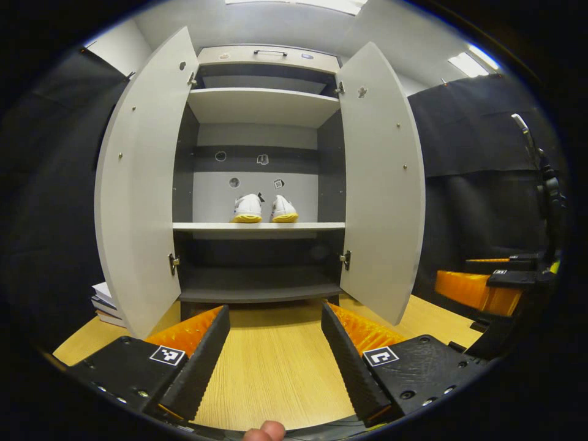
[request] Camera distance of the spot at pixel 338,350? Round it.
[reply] 4 inches.
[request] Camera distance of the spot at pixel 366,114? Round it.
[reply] 18 inches.
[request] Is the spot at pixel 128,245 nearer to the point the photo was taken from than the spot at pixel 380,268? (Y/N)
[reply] Y.
